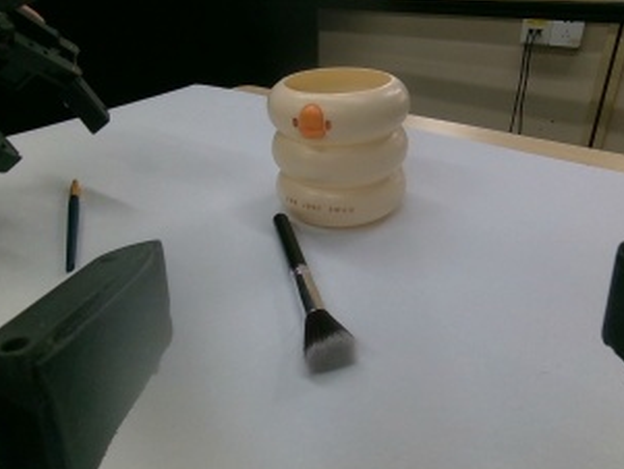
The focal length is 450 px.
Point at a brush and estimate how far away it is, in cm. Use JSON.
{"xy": [307, 289], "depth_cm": 25.8}
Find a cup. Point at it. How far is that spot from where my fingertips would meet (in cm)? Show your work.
Where the fingertips would meet: pixel (381, 250), depth ≈ 11.2 cm
Cup: pixel (338, 150), depth ≈ 30.0 cm
Forward = object depth - fingertip depth = 30.0 - 11.2 = 18.8 cm
Right of the fingertips ≈ -1.3 cm
Down from the fingertips ≈ -5.6 cm
Total distance = sqrt(forward^2 + right^2 + down^2) = sqrt(18.8^2 + (-1.3)^2 + (-5.6)^2) = 19.7 cm
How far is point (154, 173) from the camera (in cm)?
43.7
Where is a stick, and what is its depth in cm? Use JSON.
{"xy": [71, 227], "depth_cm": 34.2}
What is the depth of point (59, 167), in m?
0.46
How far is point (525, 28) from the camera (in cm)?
135.6
